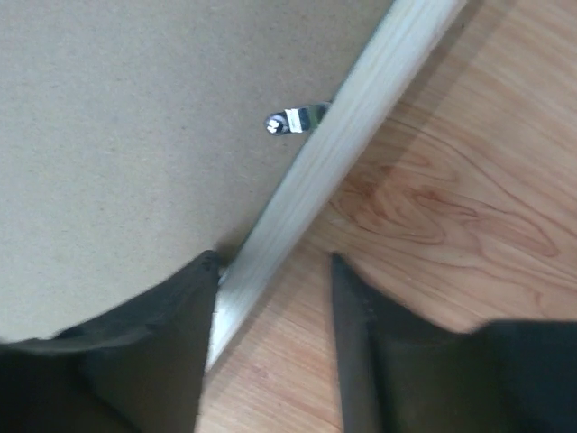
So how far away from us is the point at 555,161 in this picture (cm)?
12.3 centimetres

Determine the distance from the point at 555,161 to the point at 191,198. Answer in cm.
12.6 centimetres

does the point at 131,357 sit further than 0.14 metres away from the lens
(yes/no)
no

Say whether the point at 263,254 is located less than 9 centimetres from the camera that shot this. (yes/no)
no

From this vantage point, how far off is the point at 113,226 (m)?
0.160 metres

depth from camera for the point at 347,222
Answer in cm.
14.6 centimetres

